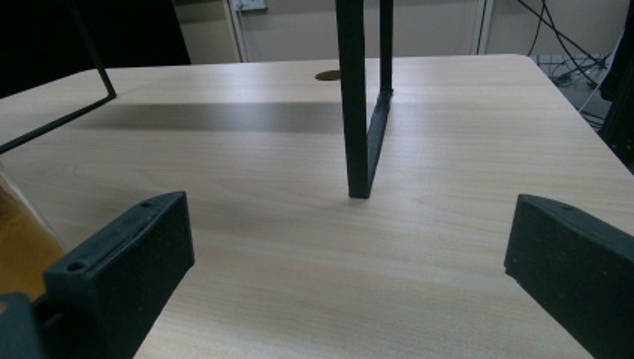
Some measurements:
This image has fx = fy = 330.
Need depth of point (371, 44) from the camera. (in m) No need to be exact. Just the number.
1.5
What distance separates point (370, 18) from the camera (m)? No need to be exact. Just the number.
1.4
Quick one: depth of point (402, 30) (m)? No need to be exact. Just the number.
1.4
How long would a straight line from point (370, 18) to point (371, 44) be (m)? No need to be exact. Just the number.
0.1
